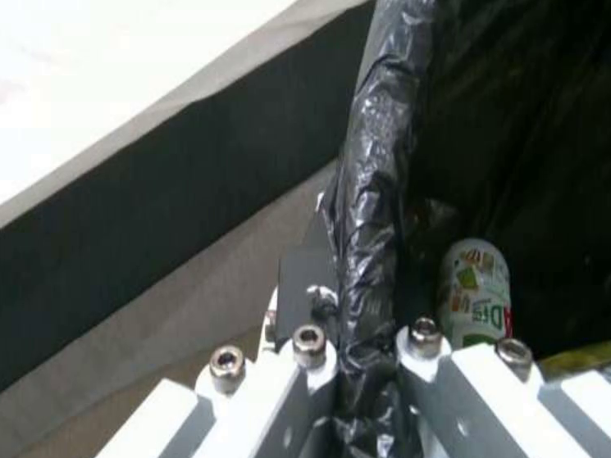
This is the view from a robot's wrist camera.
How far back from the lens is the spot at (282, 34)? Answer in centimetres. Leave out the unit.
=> 32
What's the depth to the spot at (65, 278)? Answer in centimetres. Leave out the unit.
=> 31
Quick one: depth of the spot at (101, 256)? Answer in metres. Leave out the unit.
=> 0.32
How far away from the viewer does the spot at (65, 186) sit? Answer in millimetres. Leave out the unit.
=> 271
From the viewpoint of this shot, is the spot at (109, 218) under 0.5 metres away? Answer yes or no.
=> Yes.
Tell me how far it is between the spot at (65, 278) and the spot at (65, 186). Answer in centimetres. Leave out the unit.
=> 7
